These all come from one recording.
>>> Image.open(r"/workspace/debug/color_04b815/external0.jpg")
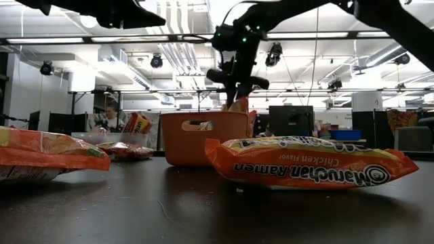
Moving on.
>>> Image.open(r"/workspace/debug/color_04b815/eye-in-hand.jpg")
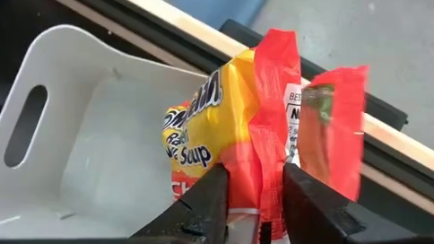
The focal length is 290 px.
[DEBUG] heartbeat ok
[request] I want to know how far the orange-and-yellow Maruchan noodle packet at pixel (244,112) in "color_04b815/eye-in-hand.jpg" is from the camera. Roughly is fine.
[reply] 0.09 metres.
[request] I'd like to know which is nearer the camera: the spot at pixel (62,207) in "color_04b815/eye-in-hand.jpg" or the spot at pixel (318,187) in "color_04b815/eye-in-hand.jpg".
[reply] The spot at pixel (318,187) in "color_04b815/eye-in-hand.jpg".
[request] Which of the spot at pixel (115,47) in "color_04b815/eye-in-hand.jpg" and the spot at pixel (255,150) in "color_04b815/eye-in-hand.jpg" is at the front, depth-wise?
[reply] The spot at pixel (255,150) in "color_04b815/eye-in-hand.jpg".
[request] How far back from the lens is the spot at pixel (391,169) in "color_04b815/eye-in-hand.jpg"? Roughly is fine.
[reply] 0.24 metres.
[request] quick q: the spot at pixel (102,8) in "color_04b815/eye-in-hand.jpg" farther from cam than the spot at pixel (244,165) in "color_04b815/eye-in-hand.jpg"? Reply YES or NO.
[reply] YES.
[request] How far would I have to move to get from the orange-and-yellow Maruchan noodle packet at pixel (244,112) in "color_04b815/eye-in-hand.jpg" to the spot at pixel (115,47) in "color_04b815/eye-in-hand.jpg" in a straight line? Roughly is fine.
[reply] 0.21 metres.
